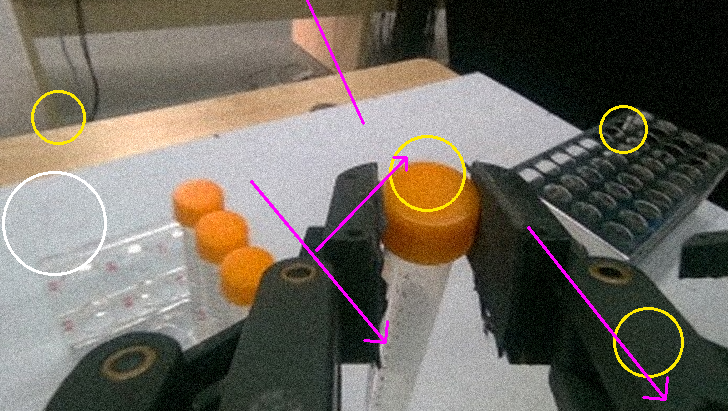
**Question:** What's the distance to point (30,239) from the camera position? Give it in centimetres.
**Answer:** That's 31.8 cm.

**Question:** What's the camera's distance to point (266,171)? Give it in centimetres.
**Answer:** I'd estimate 41.2 cm.

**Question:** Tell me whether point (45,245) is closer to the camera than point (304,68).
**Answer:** Yes

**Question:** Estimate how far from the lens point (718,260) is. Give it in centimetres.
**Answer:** Around 22.5 cm.

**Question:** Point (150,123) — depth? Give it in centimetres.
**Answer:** 47.8 cm or so.

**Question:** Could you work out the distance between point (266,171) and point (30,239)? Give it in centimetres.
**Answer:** Around 17.8 cm, point to point.

